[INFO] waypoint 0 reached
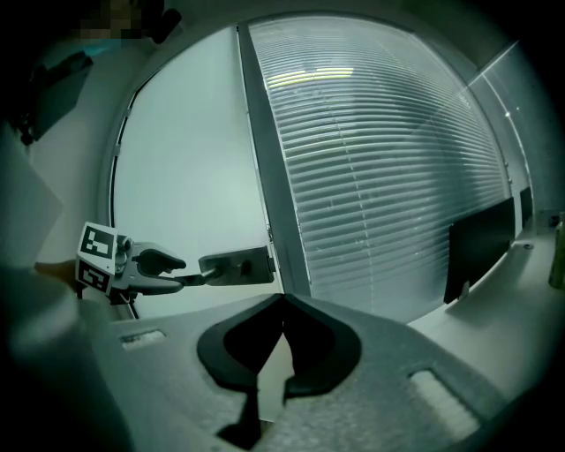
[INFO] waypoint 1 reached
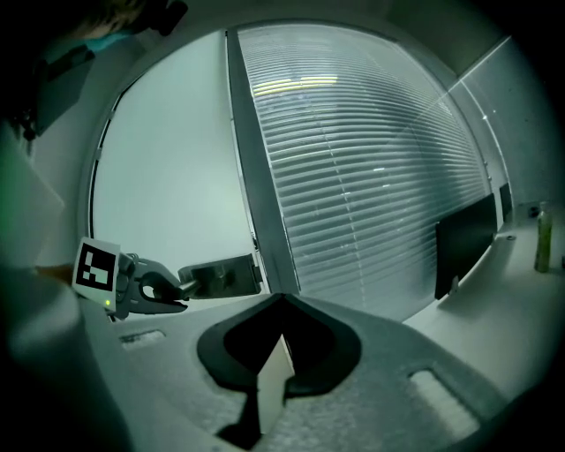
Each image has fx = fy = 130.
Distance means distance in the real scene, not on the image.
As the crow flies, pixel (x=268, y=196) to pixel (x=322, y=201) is 117 mm.
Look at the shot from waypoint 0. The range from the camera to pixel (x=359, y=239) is 274 mm.
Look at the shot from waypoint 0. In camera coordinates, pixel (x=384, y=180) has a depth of 260 mm.
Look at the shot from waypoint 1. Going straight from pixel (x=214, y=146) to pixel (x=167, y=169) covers 161 mm.
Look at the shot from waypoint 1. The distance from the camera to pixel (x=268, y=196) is 253 mm.
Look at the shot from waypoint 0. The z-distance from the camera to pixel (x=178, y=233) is 341 mm.
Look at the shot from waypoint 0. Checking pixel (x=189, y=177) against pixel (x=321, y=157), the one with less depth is pixel (x=321, y=157).
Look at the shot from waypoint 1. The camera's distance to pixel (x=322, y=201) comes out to 279 mm.
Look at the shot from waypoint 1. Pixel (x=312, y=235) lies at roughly 277 mm from the camera.
